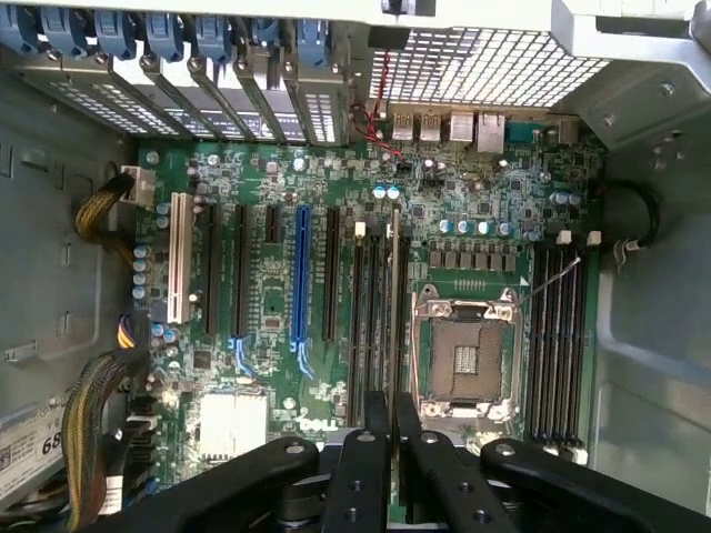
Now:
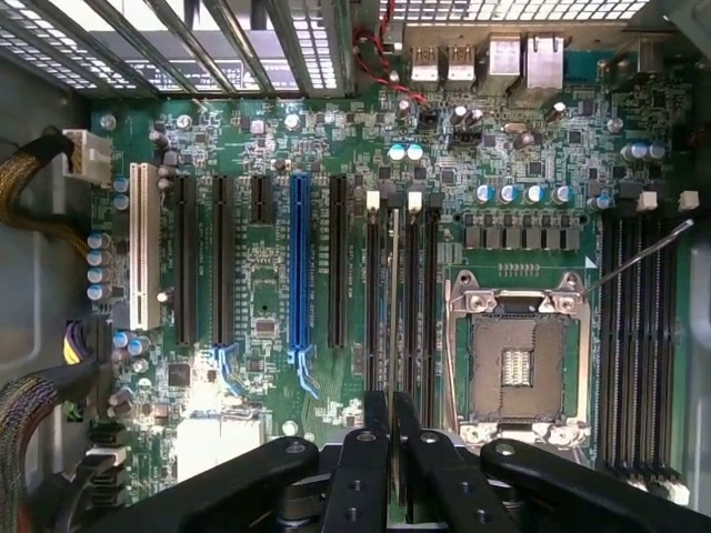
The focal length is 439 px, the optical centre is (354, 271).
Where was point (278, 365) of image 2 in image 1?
[281, 353]
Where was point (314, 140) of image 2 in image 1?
[316, 179]
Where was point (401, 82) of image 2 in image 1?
[384, 139]
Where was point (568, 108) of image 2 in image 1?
[510, 163]
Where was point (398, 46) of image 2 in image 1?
[382, 115]
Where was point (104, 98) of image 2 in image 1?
[149, 137]
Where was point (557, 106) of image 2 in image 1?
[501, 162]
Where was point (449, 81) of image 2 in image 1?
[421, 140]
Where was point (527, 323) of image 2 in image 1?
[474, 326]
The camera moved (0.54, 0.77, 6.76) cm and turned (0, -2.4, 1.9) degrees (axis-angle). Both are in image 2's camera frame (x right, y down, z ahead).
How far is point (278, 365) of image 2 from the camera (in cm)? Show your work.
Match in image 1: (281, 353)
Lens distortion: small
Corrected for the turn = (281, 353) rotated by (0, 2.4, -1.9) degrees = (303, 355)
Disparity in x = 303 - 278 = 25 px
Pixels from centre = 303 - 354 = -51 px
Depth = (focal length * move right - pixels from centre * move ahead) / disparity = (439 * 0.54 - (-51) * 6.76) / 25 = (237.06 - (-344.76)) / 25 = 581.82 / 25 = 23.3 cm
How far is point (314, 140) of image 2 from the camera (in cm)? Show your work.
Match in image 1: (316, 179)
Lens distortion: small
Corrected for the turn = (316, 179) rotated by (0, 2.4, -1.9) degrees = (331, 180)
Disparity in y = 180 - 140 = 40 px
Pixels from centre = 180 - 271 = -91 px
Depth = (focal length * move down - pixels from centre * move ahead) / disparity = (439 * 0.77 - (-91) * 6.76) / 40 = (338.03 - (-615.16)) / 40 = 953.19 / 40 = 23.8 cm
